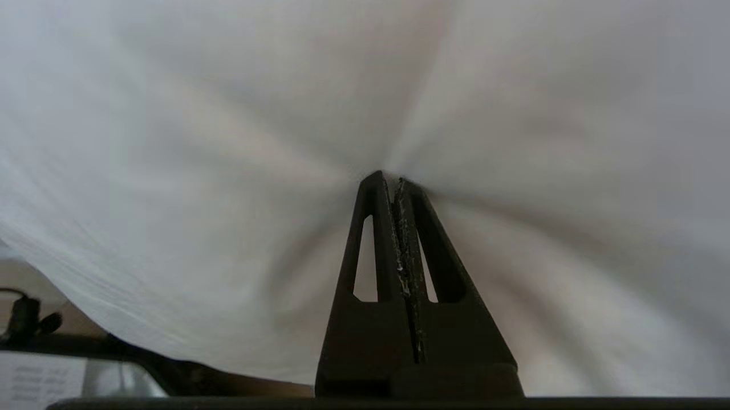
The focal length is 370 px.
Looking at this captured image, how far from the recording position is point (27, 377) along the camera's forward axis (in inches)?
16.76

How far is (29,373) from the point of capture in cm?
42.6
